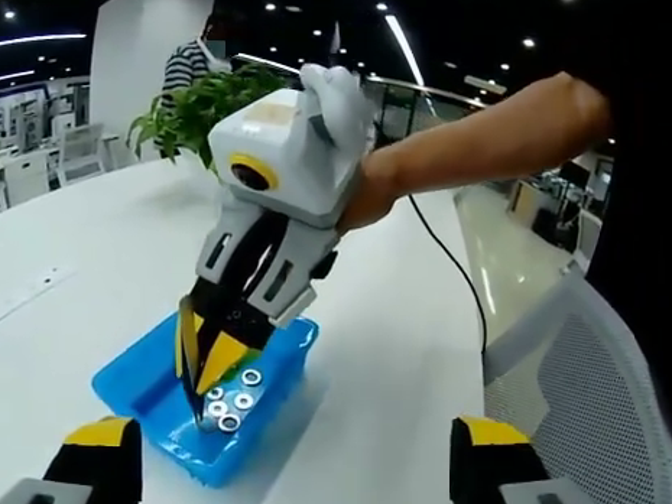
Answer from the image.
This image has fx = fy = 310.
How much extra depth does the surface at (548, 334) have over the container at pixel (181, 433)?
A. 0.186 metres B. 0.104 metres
B
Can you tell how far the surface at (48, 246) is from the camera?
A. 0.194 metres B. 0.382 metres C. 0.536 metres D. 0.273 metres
B
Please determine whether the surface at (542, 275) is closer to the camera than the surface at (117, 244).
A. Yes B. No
B
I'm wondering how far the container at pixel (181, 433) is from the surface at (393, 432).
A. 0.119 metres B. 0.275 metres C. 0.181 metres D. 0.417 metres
C
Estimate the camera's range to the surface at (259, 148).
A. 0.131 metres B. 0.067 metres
A
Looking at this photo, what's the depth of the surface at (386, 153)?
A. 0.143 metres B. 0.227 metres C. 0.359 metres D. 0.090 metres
B
